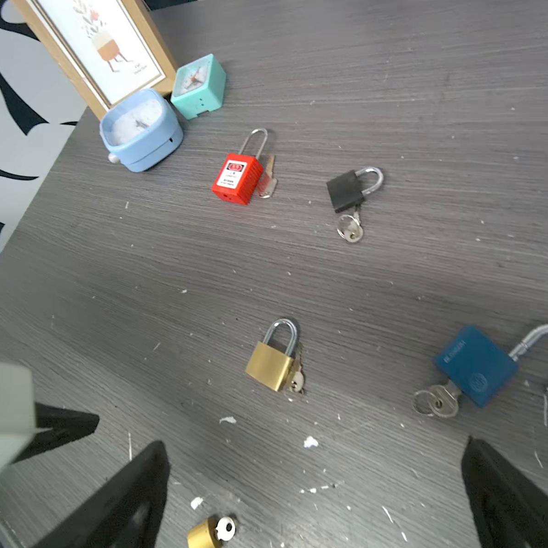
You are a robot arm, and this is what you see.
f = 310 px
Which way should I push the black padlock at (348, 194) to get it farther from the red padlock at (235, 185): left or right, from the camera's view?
Right
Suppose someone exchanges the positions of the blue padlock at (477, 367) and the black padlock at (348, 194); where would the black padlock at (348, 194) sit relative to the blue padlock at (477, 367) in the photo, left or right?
Right
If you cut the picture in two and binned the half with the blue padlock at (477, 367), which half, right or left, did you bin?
Right
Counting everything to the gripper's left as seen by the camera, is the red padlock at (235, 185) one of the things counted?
Yes
